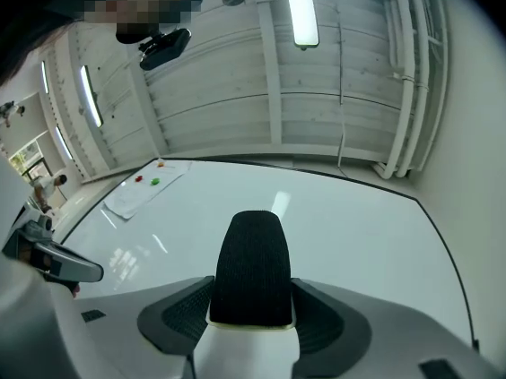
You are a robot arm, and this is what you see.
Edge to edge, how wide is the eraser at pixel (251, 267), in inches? 2.2 inches
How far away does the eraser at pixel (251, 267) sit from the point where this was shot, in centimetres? 9.7 centimetres
